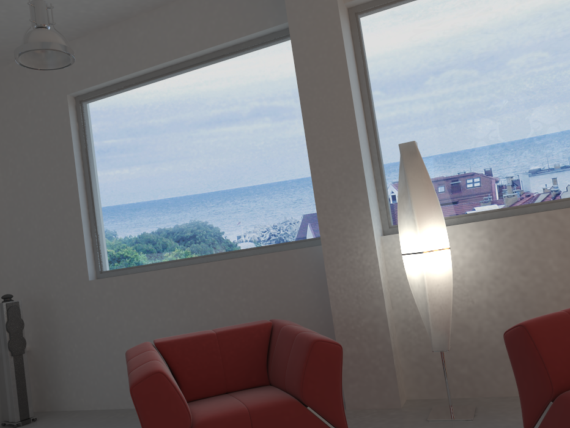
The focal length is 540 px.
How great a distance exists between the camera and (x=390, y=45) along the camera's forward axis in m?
4.17

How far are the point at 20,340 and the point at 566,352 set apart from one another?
4.46m

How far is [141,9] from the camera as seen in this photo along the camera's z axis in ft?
15.8

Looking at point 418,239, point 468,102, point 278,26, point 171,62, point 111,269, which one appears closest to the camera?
point 418,239

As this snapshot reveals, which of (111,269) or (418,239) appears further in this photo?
(111,269)

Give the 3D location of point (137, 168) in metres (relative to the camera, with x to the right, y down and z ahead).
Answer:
(-1.37, -0.42, 5.05)

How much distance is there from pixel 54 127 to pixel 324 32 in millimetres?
2876

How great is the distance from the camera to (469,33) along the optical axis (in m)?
3.95

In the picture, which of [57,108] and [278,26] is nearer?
[278,26]

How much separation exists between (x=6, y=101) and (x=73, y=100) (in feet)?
2.69

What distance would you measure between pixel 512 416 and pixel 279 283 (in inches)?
74.5

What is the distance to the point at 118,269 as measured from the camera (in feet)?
16.7

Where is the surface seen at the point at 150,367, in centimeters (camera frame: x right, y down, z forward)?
(-70, 80, 281)

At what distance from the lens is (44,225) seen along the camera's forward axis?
531 cm

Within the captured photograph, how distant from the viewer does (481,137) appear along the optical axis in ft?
12.8

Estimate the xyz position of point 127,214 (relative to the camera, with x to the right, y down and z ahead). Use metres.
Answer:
(-1.48, 0.00, 5.09)

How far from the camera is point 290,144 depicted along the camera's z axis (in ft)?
14.7

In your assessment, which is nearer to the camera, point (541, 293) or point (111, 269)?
point (541, 293)

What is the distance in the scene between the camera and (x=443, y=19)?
402cm

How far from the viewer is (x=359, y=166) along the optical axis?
154 inches

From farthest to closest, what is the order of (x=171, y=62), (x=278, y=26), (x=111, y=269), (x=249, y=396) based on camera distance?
(x=111, y=269)
(x=171, y=62)
(x=278, y=26)
(x=249, y=396)

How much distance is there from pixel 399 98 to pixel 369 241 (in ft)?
3.72

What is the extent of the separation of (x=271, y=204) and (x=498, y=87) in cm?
193
